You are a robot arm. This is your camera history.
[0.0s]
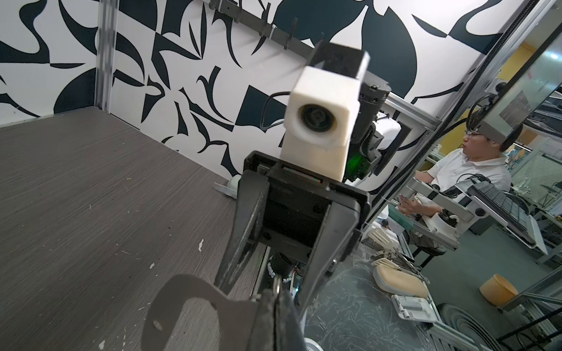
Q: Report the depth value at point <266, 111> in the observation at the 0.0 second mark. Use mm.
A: 744mm.
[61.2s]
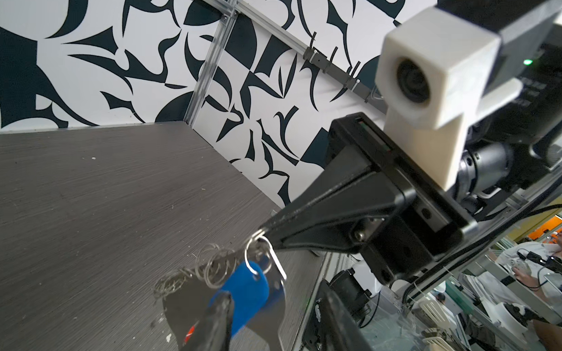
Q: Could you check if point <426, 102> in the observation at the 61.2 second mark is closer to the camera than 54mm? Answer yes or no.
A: No.
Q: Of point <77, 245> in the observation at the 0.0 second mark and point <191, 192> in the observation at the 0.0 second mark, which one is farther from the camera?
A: Point <191, 192> in the observation at the 0.0 second mark.
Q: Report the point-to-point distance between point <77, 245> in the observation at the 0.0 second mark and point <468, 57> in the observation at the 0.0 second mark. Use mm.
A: 971mm.
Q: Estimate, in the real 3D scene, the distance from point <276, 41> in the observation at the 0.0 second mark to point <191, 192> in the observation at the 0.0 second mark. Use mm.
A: 465mm.
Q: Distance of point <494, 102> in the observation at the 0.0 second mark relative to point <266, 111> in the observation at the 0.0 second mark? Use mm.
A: 551mm.
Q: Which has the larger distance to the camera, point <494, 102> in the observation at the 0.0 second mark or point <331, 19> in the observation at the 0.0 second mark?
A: Point <331, 19> in the observation at the 0.0 second mark.
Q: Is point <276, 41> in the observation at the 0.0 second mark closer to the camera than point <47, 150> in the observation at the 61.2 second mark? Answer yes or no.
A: No.
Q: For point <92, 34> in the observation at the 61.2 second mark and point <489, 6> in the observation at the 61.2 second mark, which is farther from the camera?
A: Point <92, 34> in the observation at the 61.2 second mark.
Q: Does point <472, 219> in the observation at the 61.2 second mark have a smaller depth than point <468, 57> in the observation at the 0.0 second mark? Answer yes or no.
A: Yes.
